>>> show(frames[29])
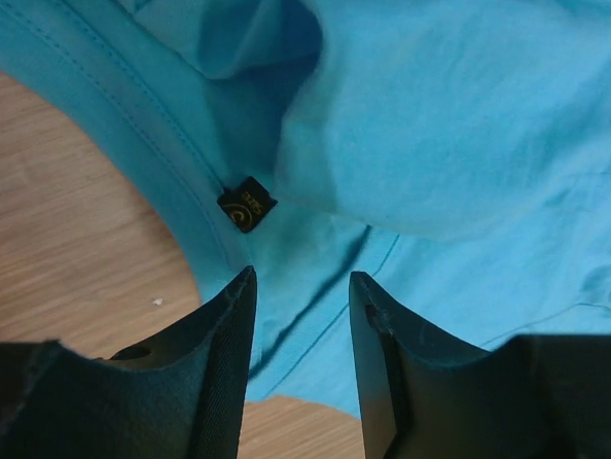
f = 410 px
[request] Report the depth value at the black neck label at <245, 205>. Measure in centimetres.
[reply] 12.9
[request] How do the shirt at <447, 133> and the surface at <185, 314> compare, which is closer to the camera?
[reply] shirt at <447, 133>
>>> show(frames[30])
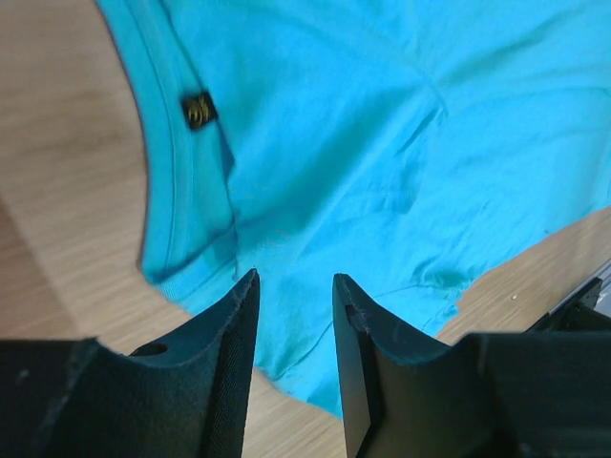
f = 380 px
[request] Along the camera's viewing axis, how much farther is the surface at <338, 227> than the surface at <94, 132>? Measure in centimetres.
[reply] 10.1
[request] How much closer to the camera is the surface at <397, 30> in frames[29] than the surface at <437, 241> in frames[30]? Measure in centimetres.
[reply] 26.3
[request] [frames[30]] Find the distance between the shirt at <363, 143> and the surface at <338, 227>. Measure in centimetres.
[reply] 6.2
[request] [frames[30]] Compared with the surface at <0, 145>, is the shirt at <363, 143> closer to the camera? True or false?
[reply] False.
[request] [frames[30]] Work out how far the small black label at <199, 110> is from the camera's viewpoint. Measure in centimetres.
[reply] 19.1
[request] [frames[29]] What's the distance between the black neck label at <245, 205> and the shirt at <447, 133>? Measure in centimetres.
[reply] 6.8
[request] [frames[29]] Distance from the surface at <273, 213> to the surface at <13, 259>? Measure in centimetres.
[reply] 8.2
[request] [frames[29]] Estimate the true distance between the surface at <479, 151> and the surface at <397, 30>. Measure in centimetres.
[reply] 6.2
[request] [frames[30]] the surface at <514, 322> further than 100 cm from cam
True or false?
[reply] False.
